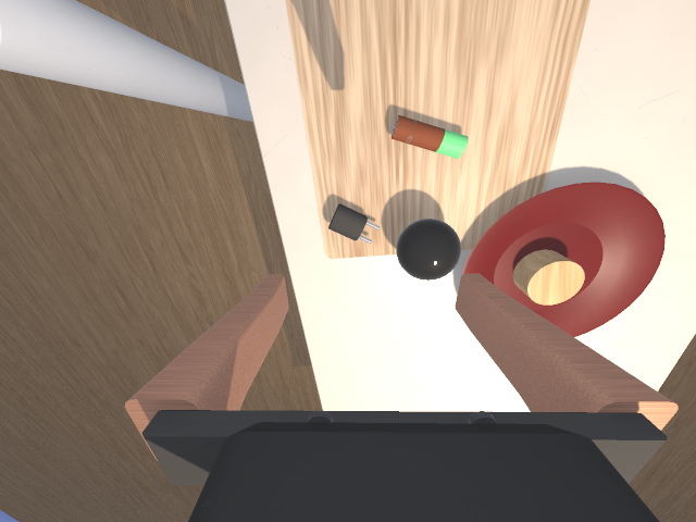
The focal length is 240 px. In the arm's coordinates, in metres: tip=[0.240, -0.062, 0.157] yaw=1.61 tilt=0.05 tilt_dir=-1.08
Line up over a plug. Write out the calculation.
Plug: at (350, 223)
Spot straight below the gripper: (367, 210)
Offset right in the image ≈ -0.019 m
Offset up in the image ≈ -0.008 m
Image right, in the arm's axes = (cos(yaw), sin(yaw)) = (cos(1.61), sin(1.61)) = (-0.039, 0.999)
Image up, in the arm's axes = (-sin(yaw), cos(yaw)) = (-0.999, -0.039)
Move = offset right × image right + offset up × image up = -0.019 × (-0.039, 0.999) + (-0.008) × (-0.999, -0.039) = (0.009, -0.019) m
New position = tip + move = (0.240, -0.062) + (0.009, -0.019) = (0.249, -0.081) m
Distance to move = √(0.009² + (-0.019)²) = 0.021 m
Lined up before the move (within 0.02 m)? 0.021 ≥ 0.02, so no
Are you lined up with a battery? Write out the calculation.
Battery: at (429, 137)
Spot straight below the gripper: (367, 210)
Offset right in the image ≈ 0.056 m
Offset up in the image ≈ 0.075 m
Image right, in the arm's axes = (cos(yaw), sin(yaw)) = (cos(1.61), sin(1.61)) = (-0.039, 0.999)
Image up, in the arm's axes = (-sin(yaw), cos(yaw)) = (-0.999, -0.039)
Move = offset right × image right + offset up × image up = 0.056 × (-0.039, 0.999) + 0.075 × (-0.999, -0.039) = (-0.077, 0.053) m
New position = tip + move = (0.240, -0.062) + (-0.077, 0.053) = (0.163, -0.009) m
Distance to move = √((-0.077)² + 0.053²) = 0.093 m
Lined up (within 0.02 m)? 0.093 ≥ 0.02, so no
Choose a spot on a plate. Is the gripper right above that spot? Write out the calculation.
Plate: at (584, 235)
Spot straight below the gripper: (367, 210)
Offset right in the image ≈ 0.246 m
Offset up in the image ≈ -0.028 m
Image right, in the arm's axes = (cos(yaw), sin(yaw)) = (cos(1.61), sin(1.61)) = (-0.039, 0.999)
Image up, in the arm's axes = (-sin(yaw), cos(yaw)) = (-0.999, -0.039)
Move = offset right × image right + offset up × image up = 0.246 × (-0.039, 0.999) + (-0.028) × (-0.999, -0.039) = (0.018, 0.247) m
New position = tip + move = (0.240, -0.062) + (0.018, 0.247) = (0.258, 0.185) m
Distance to move = √(0.018² + 0.247²) = 0.248 m
Lined up (within 0.02 m)? 0.248 ≥ 0.02, so no
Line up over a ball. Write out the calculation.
Ball: at (429, 249)
Spot straight below the gripper: (367, 210)
Offset right in the image ≈ 0.057 m
Offset up in the image ≈ -0.021 m
Image right, in the arm's axes = (cos(yaw), sin(yaw)) = (cos(1.61), sin(1.61)) = (-0.039, 0.999)
Image up, in the arm's axes = (-sin(yaw), cos(yaw)) = (-0.999, -0.039)
Move = offset right × image right + offset up × image up = 0.057 × (-0.039, 0.999) + (-0.021) × (-0.999, -0.039) = (0.019, 0.058) m
New position = tip + move = (0.240, -0.062) + (0.019, 0.058) = (0.259, -0.004) m
Distance to move = √(0.019² + 0.058²) = 0.061 m
Lined up before the move (within 0.02 m)? 0.061 ≥ 0.02, so no
